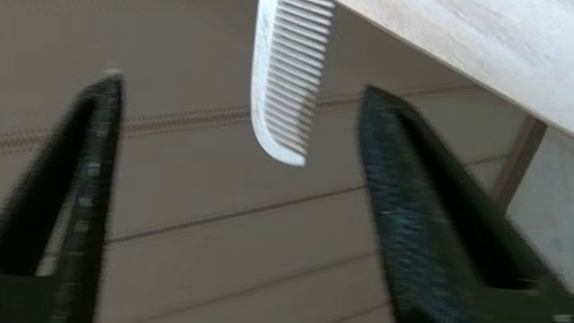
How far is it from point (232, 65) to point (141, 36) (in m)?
0.10

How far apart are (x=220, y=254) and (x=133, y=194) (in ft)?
0.55

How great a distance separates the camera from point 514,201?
111.4 cm

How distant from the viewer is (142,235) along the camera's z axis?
578 millimetres

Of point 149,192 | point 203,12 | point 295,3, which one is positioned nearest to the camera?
point 295,3

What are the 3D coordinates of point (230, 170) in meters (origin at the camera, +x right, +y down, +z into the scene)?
(-0.059, 0.009, 0.607)

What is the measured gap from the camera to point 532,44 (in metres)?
0.12

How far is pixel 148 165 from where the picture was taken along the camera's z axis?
1.743 feet

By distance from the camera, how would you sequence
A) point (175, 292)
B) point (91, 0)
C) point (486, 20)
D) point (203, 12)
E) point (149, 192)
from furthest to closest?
1. point (175, 292)
2. point (149, 192)
3. point (203, 12)
4. point (91, 0)
5. point (486, 20)

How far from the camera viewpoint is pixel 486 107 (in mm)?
875

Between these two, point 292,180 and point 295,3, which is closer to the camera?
point 295,3

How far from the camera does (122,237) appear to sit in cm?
56.3

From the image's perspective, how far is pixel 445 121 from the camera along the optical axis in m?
0.82

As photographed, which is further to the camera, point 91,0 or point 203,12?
point 203,12

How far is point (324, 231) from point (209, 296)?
0.17 metres

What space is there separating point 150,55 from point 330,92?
0.22 m

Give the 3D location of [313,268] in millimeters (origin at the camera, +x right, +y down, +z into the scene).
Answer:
(30, 142, 828)

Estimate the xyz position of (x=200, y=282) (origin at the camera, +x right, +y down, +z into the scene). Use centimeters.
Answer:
(-10.1, 13.7, 68.4)

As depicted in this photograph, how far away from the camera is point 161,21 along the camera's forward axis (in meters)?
0.45

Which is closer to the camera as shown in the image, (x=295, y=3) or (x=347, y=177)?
(x=295, y=3)

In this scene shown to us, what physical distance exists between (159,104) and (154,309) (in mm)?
267

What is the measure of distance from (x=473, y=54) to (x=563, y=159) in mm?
998

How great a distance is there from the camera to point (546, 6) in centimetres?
11.3
